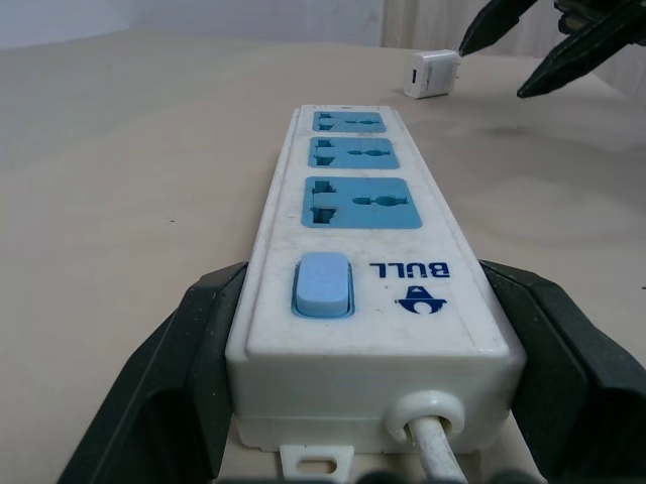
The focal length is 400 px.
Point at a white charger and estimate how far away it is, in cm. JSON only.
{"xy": [433, 74], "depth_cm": 35.5}
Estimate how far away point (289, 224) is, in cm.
11.0
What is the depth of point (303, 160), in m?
0.15
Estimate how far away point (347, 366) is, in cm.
7.4
